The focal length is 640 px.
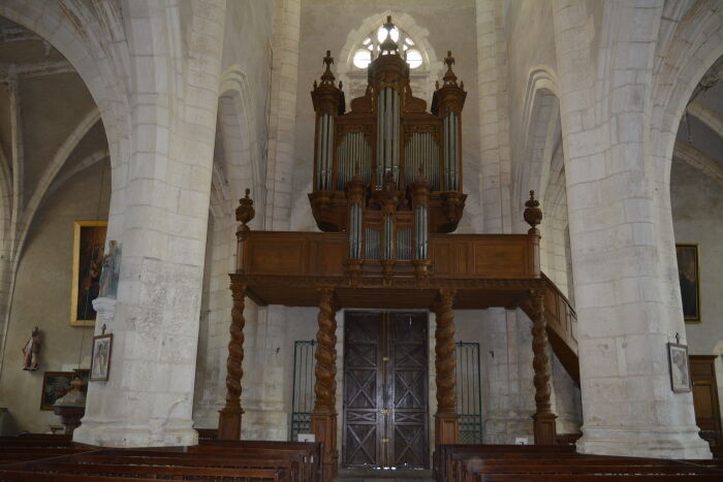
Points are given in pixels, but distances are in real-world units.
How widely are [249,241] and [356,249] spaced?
183cm

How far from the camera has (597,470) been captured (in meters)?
5.58

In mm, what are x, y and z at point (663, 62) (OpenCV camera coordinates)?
(4257, -2518, 9039)

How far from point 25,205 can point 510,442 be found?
1257cm

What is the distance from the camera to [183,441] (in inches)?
304

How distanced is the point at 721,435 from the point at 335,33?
1255 cm

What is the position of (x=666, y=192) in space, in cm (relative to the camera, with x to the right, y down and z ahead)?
(412, -66, 866)

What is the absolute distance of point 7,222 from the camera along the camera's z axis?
51.4ft

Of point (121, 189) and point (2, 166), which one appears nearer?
point (121, 189)

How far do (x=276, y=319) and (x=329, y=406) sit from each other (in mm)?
3254

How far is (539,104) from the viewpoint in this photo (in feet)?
39.0

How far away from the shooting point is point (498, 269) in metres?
10.7

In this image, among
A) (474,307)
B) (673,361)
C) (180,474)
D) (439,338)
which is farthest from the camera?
(474,307)

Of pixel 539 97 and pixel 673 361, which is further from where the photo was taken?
pixel 539 97

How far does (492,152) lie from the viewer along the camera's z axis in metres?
13.8

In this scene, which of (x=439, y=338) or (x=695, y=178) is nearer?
(x=439, y=338)

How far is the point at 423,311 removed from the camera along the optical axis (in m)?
13.7

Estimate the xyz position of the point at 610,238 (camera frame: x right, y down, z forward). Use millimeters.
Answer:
(3129, -26, 8047)

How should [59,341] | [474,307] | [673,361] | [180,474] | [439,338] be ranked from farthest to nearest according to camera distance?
[59,341]
[474,307]
[439,338]
[673,361]
[180,474]

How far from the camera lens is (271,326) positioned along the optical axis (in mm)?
13062

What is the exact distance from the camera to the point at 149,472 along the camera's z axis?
4.87m

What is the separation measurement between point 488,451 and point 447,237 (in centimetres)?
396

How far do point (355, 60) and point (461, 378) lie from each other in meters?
7.81
